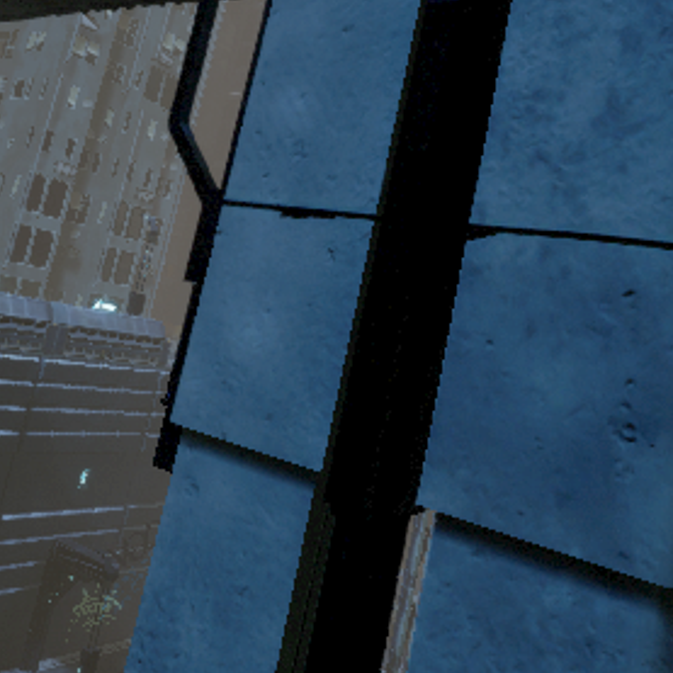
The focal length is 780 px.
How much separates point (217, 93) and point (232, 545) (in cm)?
7242

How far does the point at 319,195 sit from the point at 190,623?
162 centimetres

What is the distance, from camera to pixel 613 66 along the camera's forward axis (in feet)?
7.42

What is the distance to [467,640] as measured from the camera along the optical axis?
2423mm

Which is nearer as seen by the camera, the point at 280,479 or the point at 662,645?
the point at 662,645

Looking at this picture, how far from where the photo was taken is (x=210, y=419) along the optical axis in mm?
3064

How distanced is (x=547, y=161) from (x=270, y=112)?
48.7 inches

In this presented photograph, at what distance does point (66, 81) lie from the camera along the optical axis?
45320mm

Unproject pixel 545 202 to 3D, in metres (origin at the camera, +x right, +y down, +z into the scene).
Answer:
(0.66, -0.43, 2.35)

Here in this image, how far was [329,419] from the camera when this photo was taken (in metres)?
2.74

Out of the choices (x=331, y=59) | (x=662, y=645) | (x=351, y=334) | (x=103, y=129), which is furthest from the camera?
(x=103, y=129)

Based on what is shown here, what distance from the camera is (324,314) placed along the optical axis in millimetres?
2808

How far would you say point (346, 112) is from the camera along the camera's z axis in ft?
9.38

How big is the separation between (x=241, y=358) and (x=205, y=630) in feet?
3.14

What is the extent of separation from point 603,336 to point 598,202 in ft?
1.32

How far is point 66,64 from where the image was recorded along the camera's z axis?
45.1m

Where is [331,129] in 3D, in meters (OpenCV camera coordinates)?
(-0.01, -0.80, 2.89)

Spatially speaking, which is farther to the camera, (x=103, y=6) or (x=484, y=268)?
(x=103, y=6)

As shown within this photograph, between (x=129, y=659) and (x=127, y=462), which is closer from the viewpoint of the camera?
(x=129, y=659)

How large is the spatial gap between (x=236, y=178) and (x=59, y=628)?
119ft

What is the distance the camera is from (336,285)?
2790mm

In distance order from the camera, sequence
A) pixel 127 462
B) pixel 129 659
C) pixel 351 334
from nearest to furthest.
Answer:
pixel 351 334 → pixel 129 659 → pixel 127 462

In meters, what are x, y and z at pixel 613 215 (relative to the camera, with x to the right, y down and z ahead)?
(0.83, -0.37, 2.22)
